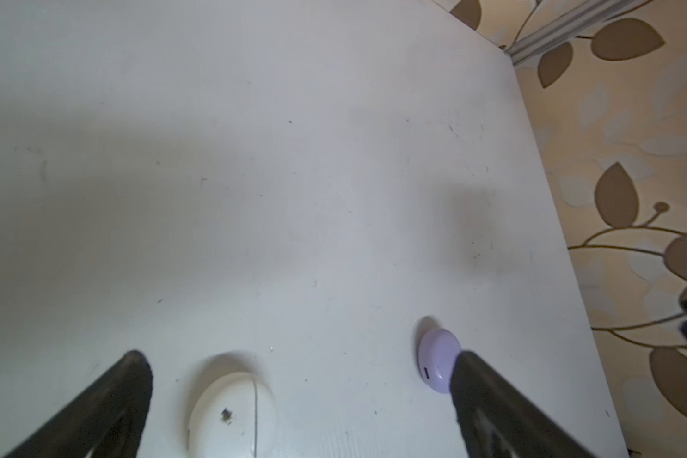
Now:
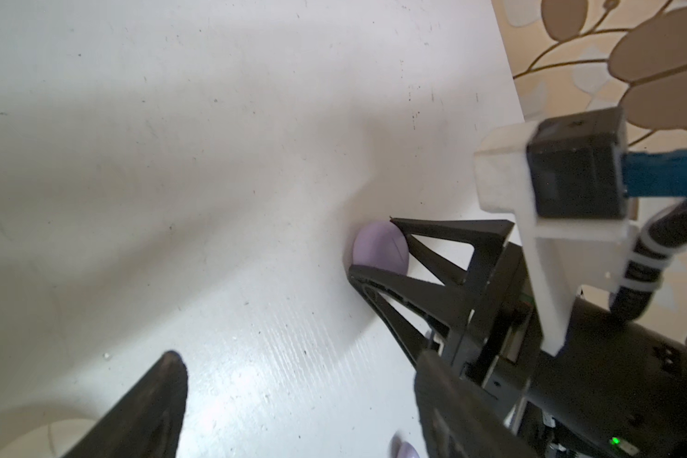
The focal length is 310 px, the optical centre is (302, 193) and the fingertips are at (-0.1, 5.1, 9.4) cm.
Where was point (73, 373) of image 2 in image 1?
[253, 347]
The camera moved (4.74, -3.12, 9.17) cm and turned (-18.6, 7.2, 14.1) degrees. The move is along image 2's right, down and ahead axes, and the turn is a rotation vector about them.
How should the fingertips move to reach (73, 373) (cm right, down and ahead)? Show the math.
In image 1: (253, 347)
Lens distortion: small
Corrected for the turn = (253, 347) rotated by (18.6, -7.2, -14.1) degrees = (244, 249)
Shift in x = 244 - 73 = 171 px
Pixels from centre = 244 - 302 = -58 px
Depth = (focal length * move right - pixels from centre * move ahead) / shift = (310 * 4.74 - (-58) * 9.17) / 171 = (1469.4 - (-531.86)) / 171 = 2001.26 / 171 = 11.7 cm
Right of the camera: about -8.7 cm
Down from the camera: about 6.4 cm
Offset = (right, down, depth) - fingertips = (-8.7, 6.4, 11.7) - (-0.1, 5.1, 9.4) = (-8.6, 1.3, 2.3) cm
Would the fingertips close on that exact spot? no
